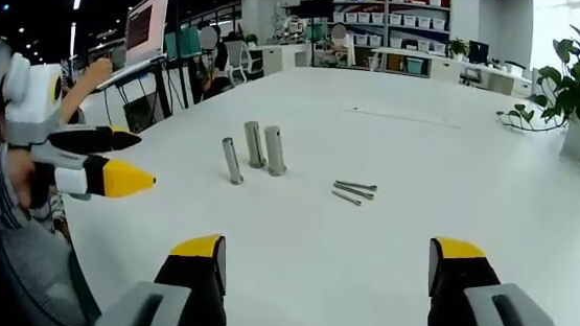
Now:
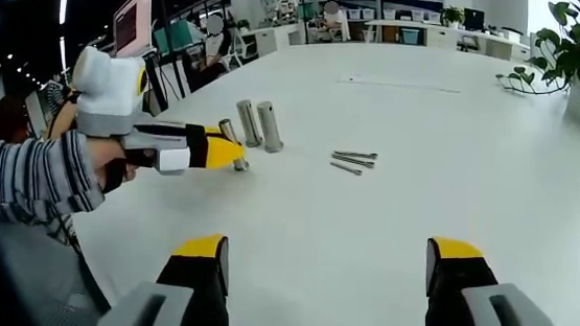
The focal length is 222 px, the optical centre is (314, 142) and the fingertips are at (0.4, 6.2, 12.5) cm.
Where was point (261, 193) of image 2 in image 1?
[262, 213]
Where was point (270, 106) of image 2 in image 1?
[277, 130]
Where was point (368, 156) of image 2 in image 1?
[368, 187]
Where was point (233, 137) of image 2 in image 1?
[233, 155]
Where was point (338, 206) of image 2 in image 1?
[337, 234]
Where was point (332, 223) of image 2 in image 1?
[331, 249]
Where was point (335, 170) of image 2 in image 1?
[336, 199]
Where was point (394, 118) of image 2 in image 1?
[395, 151]
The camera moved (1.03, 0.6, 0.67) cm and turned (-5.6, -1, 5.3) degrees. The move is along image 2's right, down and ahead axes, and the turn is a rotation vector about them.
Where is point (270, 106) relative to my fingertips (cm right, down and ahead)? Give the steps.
Match in image 1: (277, 130)
Lens distortion: small
Without the rotation = (277, 130) rotated by (5.6, 1, -5.3) degrees = (279, 111)
Disparity in x = 279 − 270 = 9 px, too small to triangulate
Depth ≈ 26.0 cm
Right of the camera ≈ -5.4 cm
Down from the camera ≈ -4.4 cm
Offset = (right, down, depth) − fingertips = (-5.4, -4.4, 26.0) − (0.4, 6.2, 12.5) = (-5.8, -10.6, 13.5) cm
Between the fingers? no
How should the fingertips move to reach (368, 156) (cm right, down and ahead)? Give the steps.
Match in image 1: (368, 187)
Lens distortion: small
Without the rotation = (368, 187) rotated by (5.6, 1, -5.3) degrees = (374, 160)
Disparity in x = 374 − 368 = 6 px, too small to triangulate
Depth ≈ 25.6 cm
Right of the camera = (x − centre x) × depth / focal length = (368 − 314) × 25.6 / 222 = 6.2 cm
Down from the camera = (y − centre y) × depth / focal length = (156 − 142) × 25.6 / 222 = 1.6 cm
Offset = (right, down, depth) − fingertips = (6.2, 1.6, 25.6) − (0.4, 6.2, 12.5) = (5.8, -4.6, 13.1) cm
Between the fingers? no
